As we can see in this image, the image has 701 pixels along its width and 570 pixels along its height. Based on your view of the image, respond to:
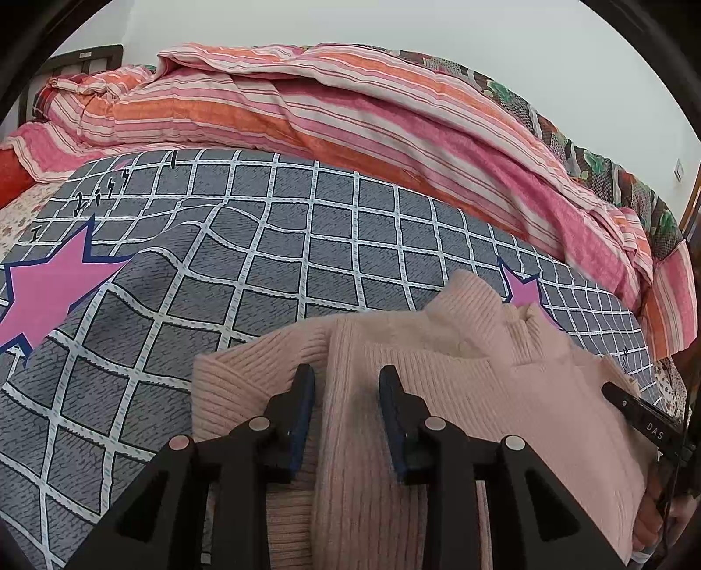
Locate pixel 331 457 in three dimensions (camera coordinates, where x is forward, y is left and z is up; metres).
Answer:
(0.086, 0.005, -0.055)

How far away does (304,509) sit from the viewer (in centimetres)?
7.3

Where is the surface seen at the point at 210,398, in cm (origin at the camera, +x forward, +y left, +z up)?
(9.6, 5.6, -3.9)

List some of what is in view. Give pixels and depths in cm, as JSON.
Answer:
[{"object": "striped quilt", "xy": [350, 118], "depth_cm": 27.2}, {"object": "bed", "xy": [306, 262], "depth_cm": 20.1}, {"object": "pink sweater", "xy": [438, 386], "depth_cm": 12.6}]

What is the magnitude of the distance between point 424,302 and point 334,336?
110 millimetres

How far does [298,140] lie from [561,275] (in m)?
0.405

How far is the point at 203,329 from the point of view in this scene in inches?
5.21

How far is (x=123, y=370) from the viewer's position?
0.097m

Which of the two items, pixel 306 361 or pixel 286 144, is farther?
pixel 286 144

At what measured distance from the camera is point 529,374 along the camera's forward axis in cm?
16.2

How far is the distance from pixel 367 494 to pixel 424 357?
3.24 inches

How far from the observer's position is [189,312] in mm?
136

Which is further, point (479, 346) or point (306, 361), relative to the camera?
point (479, 346)

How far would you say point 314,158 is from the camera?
302mm

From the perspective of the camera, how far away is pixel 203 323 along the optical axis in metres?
0.135

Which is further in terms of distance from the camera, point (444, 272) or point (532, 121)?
point (532, 121)

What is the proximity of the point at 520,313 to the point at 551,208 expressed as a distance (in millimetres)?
215

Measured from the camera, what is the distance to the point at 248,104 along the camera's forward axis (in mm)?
260
